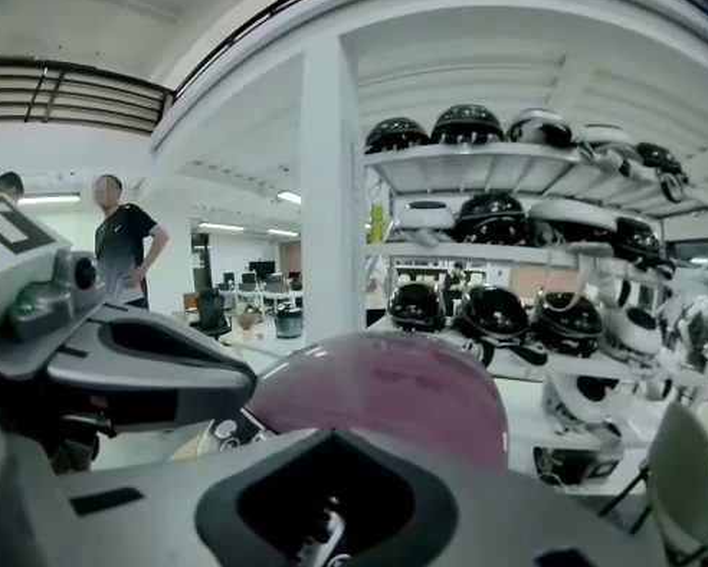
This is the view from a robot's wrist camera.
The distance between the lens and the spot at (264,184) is 348 centimetres.
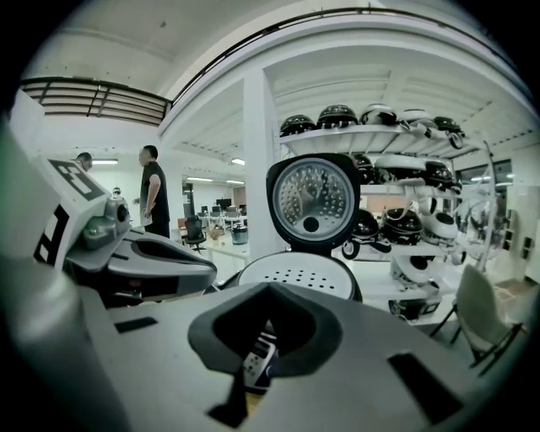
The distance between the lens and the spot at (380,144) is 84 centimetres.
